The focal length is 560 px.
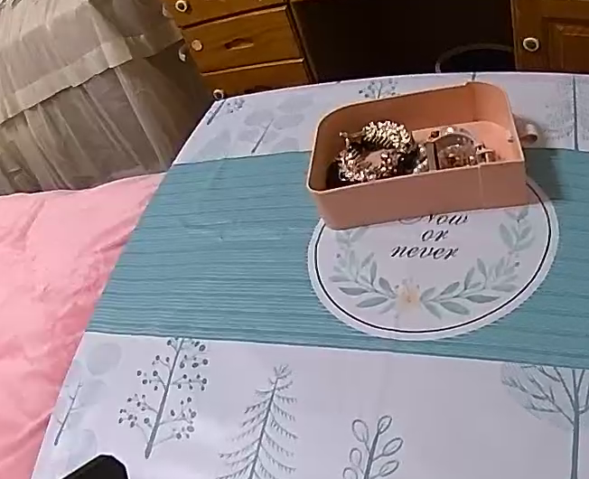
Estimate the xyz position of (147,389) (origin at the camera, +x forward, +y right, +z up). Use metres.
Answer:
(0.447, -0.128, -0.118)

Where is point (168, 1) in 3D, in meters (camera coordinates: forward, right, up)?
(1.326, -0.355, 0.627)

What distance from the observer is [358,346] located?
39.4 cm

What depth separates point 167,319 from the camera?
49.2 centimetres

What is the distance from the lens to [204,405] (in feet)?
1.353

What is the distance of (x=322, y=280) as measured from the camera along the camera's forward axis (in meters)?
0.450

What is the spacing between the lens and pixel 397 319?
398 mm

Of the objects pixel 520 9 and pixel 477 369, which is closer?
pixel 477 369

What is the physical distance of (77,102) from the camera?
5.166 ft

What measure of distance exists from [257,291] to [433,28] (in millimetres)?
1343

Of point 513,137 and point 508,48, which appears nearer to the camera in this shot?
point 513,137

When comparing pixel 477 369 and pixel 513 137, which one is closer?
pixel 477 369

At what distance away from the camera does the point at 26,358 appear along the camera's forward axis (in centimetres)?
76.4

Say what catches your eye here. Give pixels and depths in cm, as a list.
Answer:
- jewelry (378, 154): 51.2 cm

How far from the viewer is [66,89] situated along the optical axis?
1.548 m

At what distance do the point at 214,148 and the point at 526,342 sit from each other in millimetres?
440

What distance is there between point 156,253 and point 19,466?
0.359 metres

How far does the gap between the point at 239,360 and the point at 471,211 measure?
0.729ft
